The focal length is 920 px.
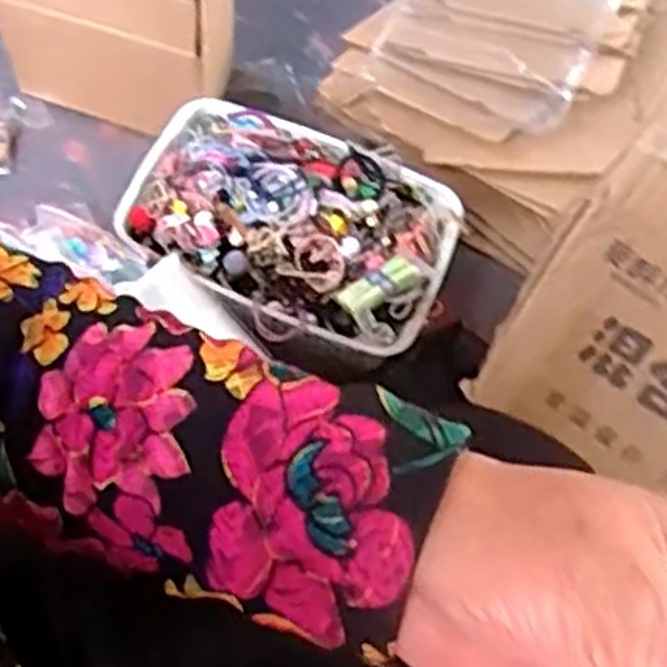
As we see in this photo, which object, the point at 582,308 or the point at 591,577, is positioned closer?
the point at 591,577

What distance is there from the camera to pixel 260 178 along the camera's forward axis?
0.834m

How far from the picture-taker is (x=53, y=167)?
95.2 centimetres

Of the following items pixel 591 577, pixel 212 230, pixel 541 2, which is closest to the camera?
pixel 591 577

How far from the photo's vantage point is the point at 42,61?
0.941m

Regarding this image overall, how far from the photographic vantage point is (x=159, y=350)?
0.944ft

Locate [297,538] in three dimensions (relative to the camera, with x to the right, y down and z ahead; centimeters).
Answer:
(-1.1, 5.5, 26.0)

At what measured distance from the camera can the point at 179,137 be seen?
0.891 metres

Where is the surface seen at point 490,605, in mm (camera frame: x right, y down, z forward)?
(38, 67, 247)

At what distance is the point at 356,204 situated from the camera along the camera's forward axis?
0.838 metres

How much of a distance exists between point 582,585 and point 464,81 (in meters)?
0.749

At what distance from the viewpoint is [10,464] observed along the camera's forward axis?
0.944 feet

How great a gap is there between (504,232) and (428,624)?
0.747 metres

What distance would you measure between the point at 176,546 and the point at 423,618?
7.4 cm

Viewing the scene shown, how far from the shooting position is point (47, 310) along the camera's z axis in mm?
296

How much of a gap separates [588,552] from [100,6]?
0.787m

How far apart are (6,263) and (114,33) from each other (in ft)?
2.188

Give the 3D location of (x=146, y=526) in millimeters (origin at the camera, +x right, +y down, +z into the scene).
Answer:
(-57, 58, 282)

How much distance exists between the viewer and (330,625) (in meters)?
0.270

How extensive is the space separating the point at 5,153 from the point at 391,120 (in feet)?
1.387

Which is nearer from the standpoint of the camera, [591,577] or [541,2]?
[591,577]

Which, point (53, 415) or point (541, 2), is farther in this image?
point (541, 2)

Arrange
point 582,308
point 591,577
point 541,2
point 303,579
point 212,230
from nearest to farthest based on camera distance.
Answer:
point 591,577
point 303,579
point 582,308
point 212,230
point 541,2
